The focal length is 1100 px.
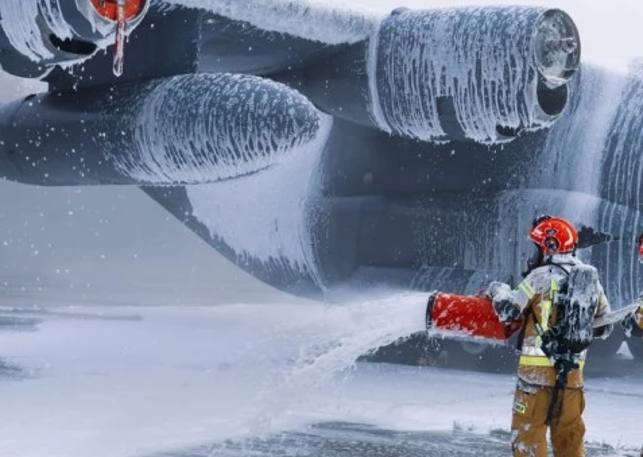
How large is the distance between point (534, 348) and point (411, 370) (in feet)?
24.4

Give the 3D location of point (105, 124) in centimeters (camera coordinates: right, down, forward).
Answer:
(-204, -98, 1045)

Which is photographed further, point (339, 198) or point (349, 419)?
point (339, 198)

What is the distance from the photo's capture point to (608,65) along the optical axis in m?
12.1

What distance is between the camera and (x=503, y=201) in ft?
38.9

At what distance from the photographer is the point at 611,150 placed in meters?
11.3

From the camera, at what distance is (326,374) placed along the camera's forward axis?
40.7 feet

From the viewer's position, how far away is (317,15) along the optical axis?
36.4 ft

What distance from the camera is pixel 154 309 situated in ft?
83.7

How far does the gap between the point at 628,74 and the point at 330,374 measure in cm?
472

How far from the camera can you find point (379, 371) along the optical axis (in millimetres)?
13137

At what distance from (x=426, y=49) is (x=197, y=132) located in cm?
245

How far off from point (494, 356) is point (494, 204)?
8.33 ft

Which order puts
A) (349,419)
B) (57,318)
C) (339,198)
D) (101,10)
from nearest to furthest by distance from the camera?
(101,10) → (349,419) → (339,198) → (57,318)

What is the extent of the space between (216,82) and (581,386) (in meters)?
4.96

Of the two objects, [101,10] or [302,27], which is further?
[302,27]

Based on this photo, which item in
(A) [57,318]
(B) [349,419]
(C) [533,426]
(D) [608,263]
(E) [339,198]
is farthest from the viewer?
(A) [57,318]

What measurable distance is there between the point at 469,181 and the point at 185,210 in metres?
4.51

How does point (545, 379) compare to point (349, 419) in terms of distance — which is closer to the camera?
point (545, 379)

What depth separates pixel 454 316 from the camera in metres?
6.29

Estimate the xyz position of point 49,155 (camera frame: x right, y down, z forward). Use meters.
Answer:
(-2.74, -0.74, 11.19)

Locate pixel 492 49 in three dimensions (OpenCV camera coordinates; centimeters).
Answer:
(157, -164, 994)

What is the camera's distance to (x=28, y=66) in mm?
8653
